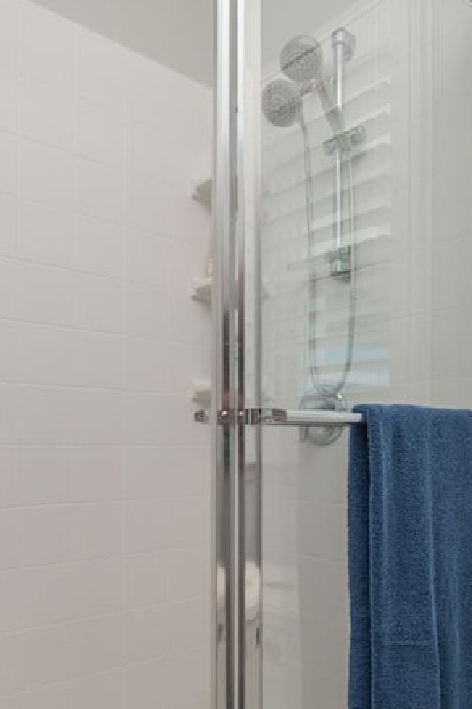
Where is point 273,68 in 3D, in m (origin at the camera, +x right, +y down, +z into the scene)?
(0.04, -0.37, 0.95)

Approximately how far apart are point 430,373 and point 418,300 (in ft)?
0.41

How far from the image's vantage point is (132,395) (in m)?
1.77

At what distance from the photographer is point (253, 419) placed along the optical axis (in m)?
0.82

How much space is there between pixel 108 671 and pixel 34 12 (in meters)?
1.68

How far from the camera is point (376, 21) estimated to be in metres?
1.15

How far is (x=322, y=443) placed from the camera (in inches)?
36.7

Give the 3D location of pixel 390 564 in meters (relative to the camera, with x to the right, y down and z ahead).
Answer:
(0.21, 0.29, 0.87)

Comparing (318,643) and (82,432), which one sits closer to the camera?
(318,643)

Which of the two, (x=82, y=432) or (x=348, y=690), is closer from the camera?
(x=348, y=690)

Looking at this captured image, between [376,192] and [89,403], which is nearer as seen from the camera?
[376,192]

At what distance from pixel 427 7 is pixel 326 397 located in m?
0.75

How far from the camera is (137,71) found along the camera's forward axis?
1902 millimetres

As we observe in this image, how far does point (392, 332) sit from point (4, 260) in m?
0.95

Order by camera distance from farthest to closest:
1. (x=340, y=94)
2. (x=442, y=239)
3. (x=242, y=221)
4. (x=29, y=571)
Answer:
(x=29, y=571)
(x=442, y=239)
(x=340, y=94)
(x=242, y=221)

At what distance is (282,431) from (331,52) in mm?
576

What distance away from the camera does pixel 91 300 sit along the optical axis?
5.61 feet

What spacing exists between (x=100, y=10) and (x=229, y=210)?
4.15ft

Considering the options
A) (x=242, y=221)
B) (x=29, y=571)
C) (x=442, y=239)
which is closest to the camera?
(x=242, y=221)

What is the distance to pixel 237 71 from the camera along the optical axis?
0.88m

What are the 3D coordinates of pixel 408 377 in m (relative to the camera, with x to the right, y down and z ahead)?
(0.28, 0.05, 1.11)

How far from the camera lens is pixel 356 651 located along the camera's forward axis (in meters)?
0.85

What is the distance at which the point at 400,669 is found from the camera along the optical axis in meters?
0.85
